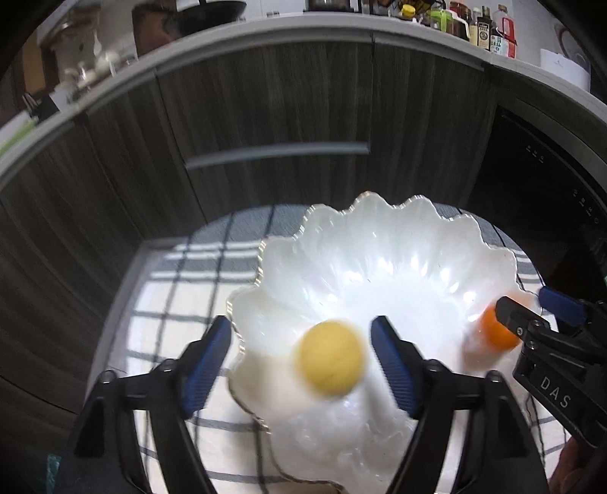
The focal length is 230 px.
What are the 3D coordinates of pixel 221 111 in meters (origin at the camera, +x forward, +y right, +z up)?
(0.531, -0.222, 0.412)

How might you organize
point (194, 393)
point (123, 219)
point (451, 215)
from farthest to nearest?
point (123, 219) → point (451, 215) → point (194, 393)

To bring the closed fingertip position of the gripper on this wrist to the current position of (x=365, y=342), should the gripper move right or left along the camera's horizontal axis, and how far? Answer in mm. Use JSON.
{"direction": "right", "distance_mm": 60}

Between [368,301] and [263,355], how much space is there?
0.119 m

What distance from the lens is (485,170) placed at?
53.7 centimetres

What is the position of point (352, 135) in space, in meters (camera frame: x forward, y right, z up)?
(0.591, 0.148, 0.351)

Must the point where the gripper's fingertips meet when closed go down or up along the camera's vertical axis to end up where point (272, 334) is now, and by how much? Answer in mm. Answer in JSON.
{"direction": "down", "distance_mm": 29}

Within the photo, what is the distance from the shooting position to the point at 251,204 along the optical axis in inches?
31.11

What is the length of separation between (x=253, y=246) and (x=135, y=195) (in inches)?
30.30

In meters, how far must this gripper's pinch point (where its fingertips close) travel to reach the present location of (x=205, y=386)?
0.067

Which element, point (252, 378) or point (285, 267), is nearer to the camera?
point (252, 378)

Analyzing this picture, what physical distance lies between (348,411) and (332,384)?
4.3cm

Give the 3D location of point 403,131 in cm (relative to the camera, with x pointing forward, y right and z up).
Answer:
(56.0, 29.7, 36.9)

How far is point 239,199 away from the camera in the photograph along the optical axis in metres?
0.773

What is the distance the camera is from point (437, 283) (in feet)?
0.752

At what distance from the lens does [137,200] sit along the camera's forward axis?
0.751 m

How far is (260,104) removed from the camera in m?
0.524

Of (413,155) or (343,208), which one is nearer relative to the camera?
(413,155)

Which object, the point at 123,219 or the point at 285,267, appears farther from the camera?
the point at 123,219

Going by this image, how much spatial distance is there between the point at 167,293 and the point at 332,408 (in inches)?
9.08

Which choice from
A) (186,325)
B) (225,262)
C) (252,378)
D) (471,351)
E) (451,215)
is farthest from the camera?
(451,215)

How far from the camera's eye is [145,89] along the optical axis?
43.1 cm

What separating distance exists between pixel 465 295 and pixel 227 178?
0.721m

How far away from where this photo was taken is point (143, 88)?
426mm

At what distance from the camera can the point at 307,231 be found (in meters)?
0.227

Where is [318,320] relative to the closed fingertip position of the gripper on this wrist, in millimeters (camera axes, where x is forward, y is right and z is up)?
(87, 17, -24)

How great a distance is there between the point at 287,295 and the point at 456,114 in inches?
28.17
